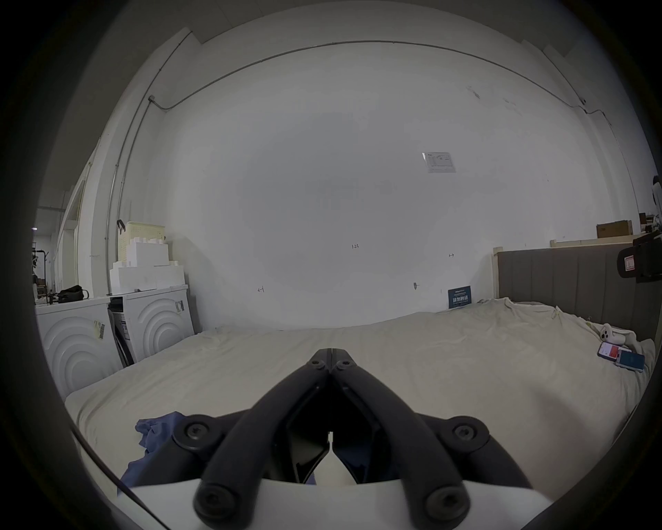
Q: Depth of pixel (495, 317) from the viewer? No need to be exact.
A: 69cm
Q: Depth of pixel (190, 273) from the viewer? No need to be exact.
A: 132cm
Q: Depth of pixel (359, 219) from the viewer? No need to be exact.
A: 116cm
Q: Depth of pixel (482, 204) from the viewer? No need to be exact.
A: 105cm
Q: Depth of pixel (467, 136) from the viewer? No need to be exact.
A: 104cm
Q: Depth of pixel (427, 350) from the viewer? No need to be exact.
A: 63cm
